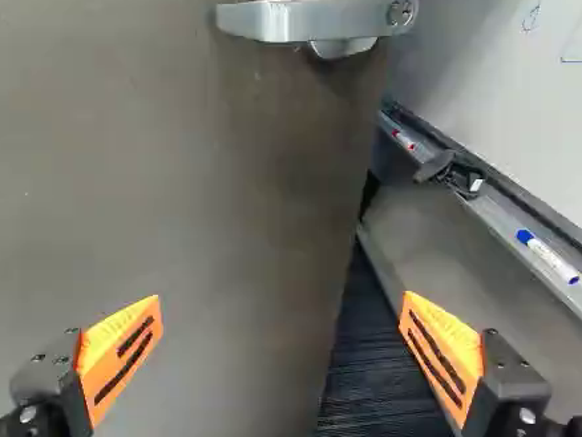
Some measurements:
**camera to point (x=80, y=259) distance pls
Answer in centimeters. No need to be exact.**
27 centimeters

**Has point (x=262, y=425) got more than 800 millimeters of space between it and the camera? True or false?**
false

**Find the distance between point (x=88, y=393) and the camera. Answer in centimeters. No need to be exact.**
11 centimeters

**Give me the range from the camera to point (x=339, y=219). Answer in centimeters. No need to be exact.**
43 centimeters

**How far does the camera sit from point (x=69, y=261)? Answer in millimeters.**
265 millimeters

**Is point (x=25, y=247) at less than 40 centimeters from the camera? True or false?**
true

